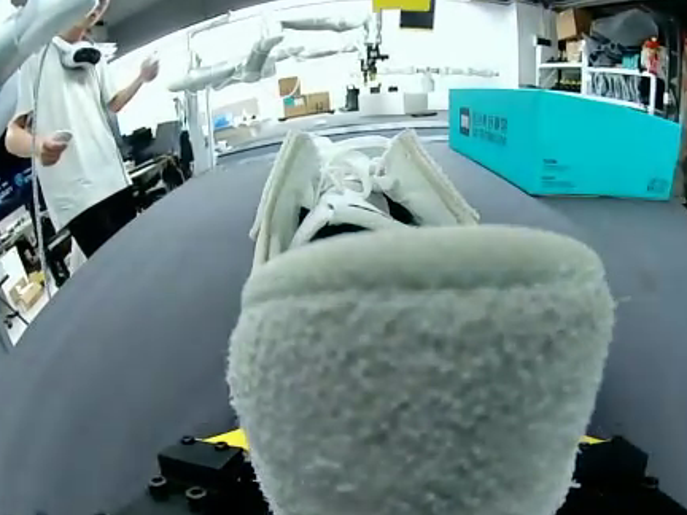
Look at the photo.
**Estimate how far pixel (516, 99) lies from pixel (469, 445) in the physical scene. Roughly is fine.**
0.5 meters

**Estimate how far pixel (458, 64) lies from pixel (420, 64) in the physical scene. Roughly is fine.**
0.5 meters

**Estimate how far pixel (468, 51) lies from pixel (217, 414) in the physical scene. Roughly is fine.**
4.6 meters

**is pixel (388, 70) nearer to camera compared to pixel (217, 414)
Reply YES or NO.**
NO

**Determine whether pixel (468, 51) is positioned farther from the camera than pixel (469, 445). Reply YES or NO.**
YES

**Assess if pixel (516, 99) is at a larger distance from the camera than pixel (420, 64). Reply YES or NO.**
NO

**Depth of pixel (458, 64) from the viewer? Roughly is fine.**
3.5 meters

